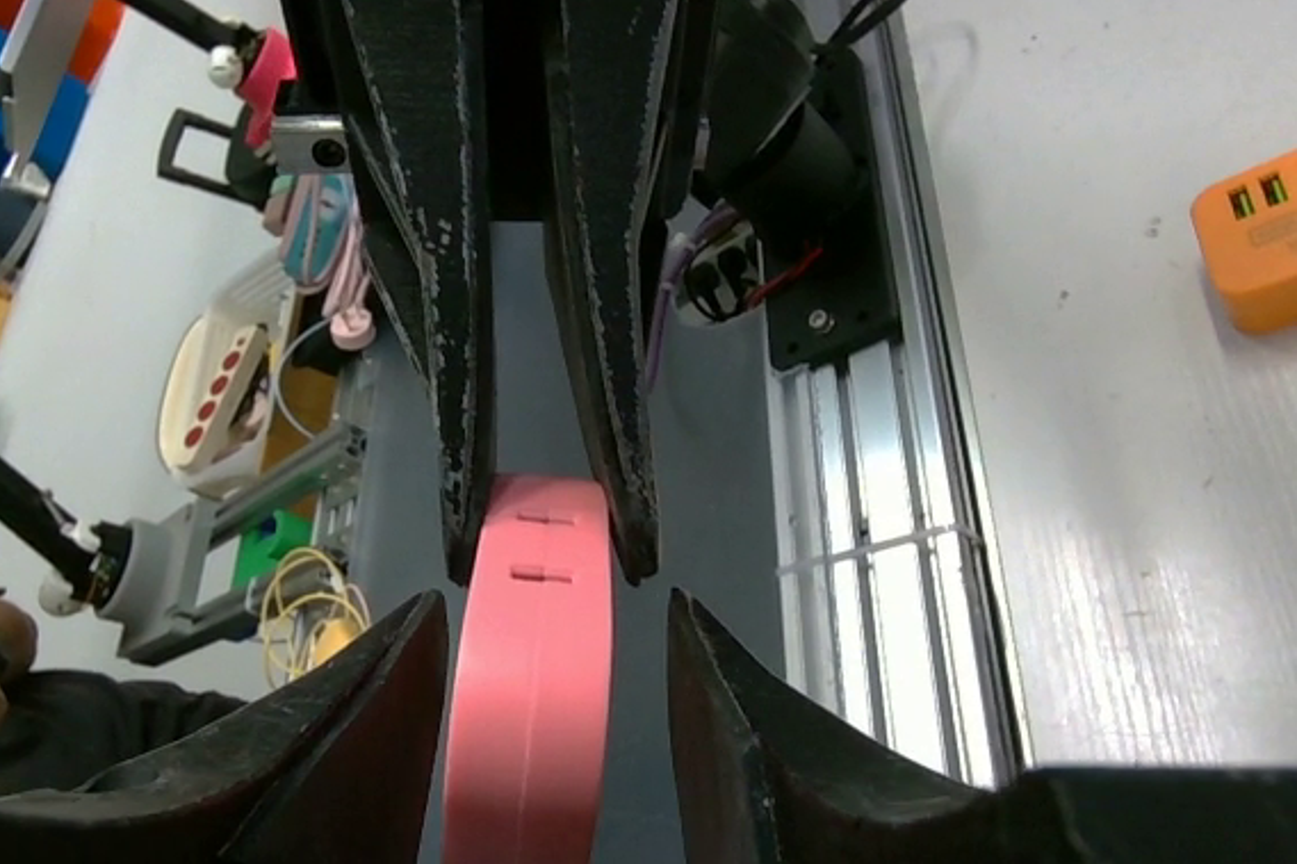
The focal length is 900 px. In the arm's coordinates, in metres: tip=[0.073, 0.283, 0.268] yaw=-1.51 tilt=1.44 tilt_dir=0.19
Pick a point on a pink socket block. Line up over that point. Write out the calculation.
Pink socket block: pixel (534, 664)
Going straight down, the gripper lands at: (1105, 814)
Offset right in the image ≈ 0.027 m, ignoring height (the point only appears left of the landing spot because of the viewpoint)
Offset up in the image ≈ -0.022 m, ignoring height (the point only appears above the landing spot because of the viewpoint)
Image right, in the arm's axes = (cos(yaw), sin(yaw)) = (cos(-1.51), sin(-1.51)) = (0.061, -0.998)
Image up, in the arm's axes = (-sin(yaw), cos(yaw)) = (0.998, 0.061)
Move = offset right × image right + offset up × image up = 0.027 × (0.061, -0.998) + (-0.022) × (0.998, 0.061) = (-0.020, -0.028) m
New position = tip + move = (0.073, 0.283) + (-0.020, -0.028) = (0.053, 0.255) m
Distance to move = √((-0.020)² + (-0.028)²) = 0.034 m
Lined up to begin with (within 0.02 m)? 0.034 ≥ 0.02, so no
